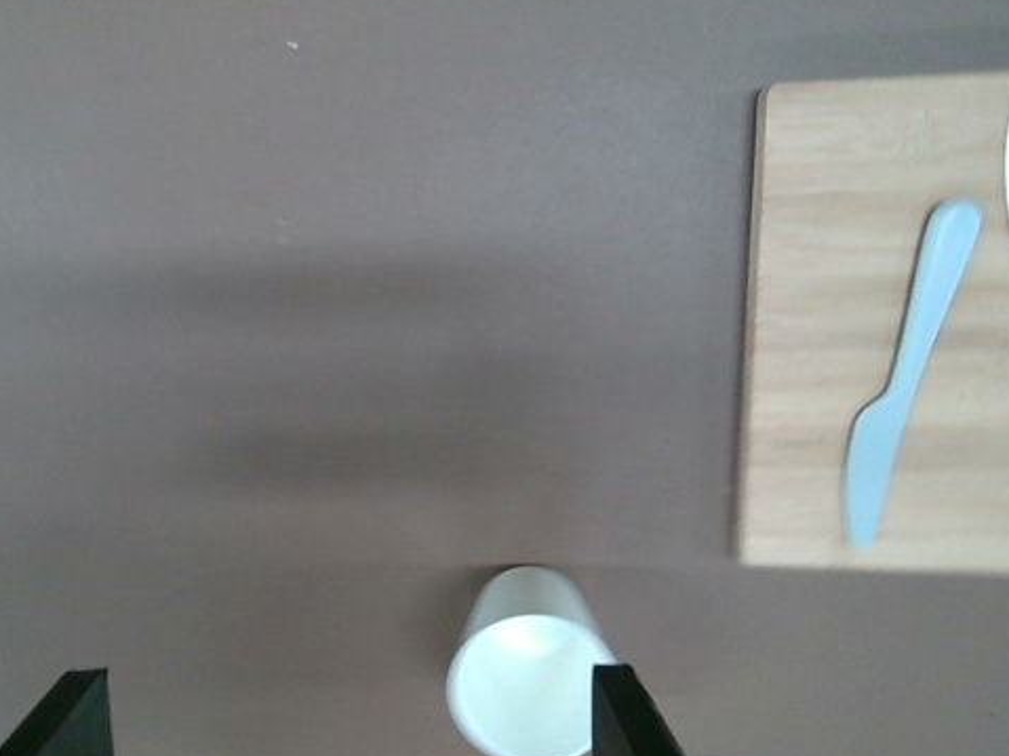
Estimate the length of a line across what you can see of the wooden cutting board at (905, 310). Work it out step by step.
Physical span ≈ 23.8 cm
Endpoints: (905, 78), (905, 567)
Apparent span = 567 - 78 = 489 px
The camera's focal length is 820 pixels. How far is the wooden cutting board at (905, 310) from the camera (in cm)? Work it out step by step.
Distance from the camera = focal length * physical span / apparent span = 820 * 23.8 / 489 = 39.9 cm
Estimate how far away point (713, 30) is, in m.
0.388
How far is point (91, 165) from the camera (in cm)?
43.8
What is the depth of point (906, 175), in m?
0.378
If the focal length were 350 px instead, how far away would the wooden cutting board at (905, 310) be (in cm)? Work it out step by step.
Distance from the camera = focal length * physical span / apparent span = 350 * 23.8 / 489 = 17.0 cm
